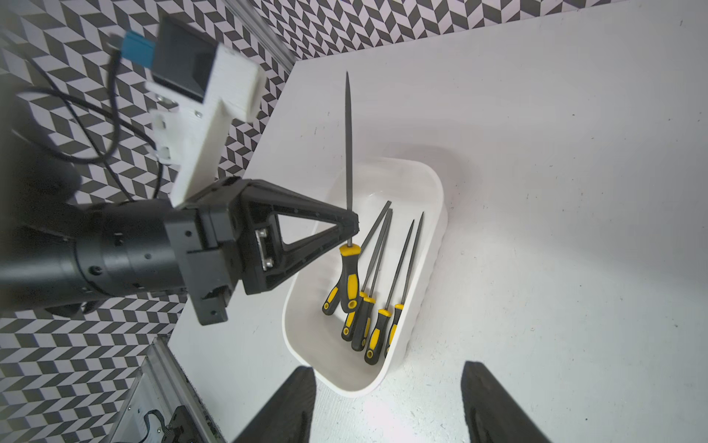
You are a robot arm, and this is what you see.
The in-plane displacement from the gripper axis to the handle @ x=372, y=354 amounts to 0.1 inches right and 6.5 inches down.
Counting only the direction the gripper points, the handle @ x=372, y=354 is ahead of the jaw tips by 5.4 inches.
